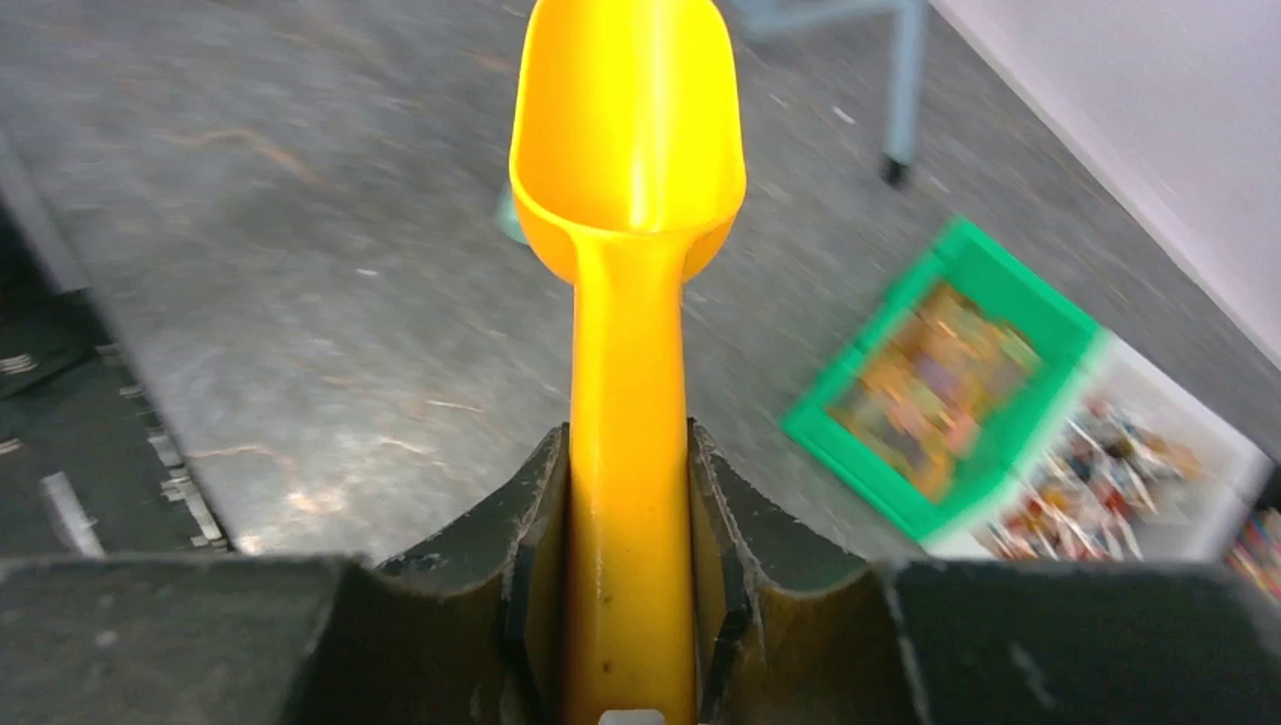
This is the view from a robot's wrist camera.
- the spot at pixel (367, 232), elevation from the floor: 0.000 metres.
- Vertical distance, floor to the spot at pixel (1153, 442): 0.045 metres.
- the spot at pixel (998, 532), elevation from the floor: 0.028 metres.
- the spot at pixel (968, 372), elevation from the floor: 0.028 metres.
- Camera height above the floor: 0.448 metres.
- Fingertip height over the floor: 0.300 metres.
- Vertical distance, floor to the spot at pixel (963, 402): 0.025 metres.
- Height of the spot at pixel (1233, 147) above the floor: 0.069 metres.
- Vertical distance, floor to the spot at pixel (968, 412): 0.025 metres.
